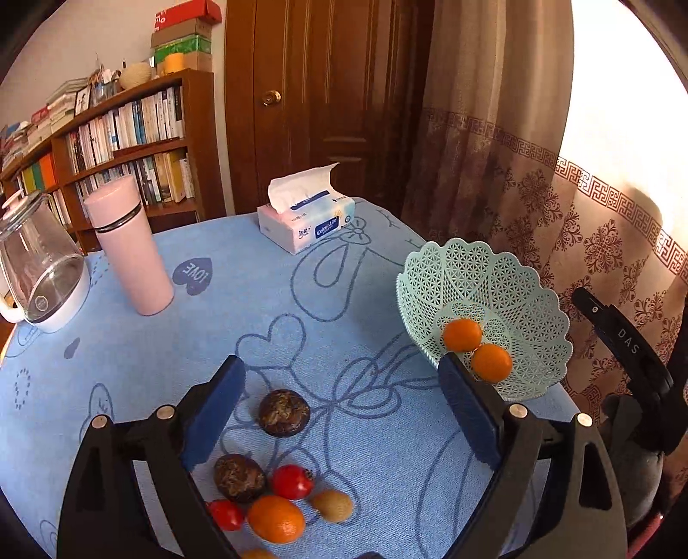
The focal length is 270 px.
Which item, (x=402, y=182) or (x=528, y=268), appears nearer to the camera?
(x=528, y=268)

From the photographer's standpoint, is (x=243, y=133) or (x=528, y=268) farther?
(x=243, y=133)

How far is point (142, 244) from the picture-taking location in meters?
0.226

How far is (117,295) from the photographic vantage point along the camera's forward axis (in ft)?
0.916

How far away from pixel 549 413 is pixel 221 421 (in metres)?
0.303

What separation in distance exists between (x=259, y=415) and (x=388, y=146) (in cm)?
113.8

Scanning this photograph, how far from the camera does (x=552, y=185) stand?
18.89 inches

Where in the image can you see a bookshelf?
[129,133]

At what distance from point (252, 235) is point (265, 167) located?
79.0cm

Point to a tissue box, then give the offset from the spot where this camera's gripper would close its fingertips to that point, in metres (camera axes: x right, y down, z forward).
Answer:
[307, 226], offset (-0.047, -0.114, 0.228)

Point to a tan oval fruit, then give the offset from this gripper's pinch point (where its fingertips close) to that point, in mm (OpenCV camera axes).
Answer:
(332, 505), offset (-6, 116, 2)

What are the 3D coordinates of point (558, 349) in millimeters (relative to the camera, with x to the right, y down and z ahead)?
(238, 72, 211)

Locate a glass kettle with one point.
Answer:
(38,271)

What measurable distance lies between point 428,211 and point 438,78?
1.598 ft

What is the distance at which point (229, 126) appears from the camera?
2.937 feet

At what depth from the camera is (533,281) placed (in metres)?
0.277

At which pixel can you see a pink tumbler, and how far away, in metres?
(129, 245), 0.209 metres

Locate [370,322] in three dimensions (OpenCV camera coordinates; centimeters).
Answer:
(3.1, 4.2, 28.6)

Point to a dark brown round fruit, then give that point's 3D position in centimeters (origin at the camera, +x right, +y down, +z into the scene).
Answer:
[284,412], at (-4.4, 9.9, 18.4)

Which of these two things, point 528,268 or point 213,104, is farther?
point 213,104

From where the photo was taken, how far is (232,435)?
0.600 ft

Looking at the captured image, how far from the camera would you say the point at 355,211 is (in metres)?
0.464

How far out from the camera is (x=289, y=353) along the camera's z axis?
24.9cm
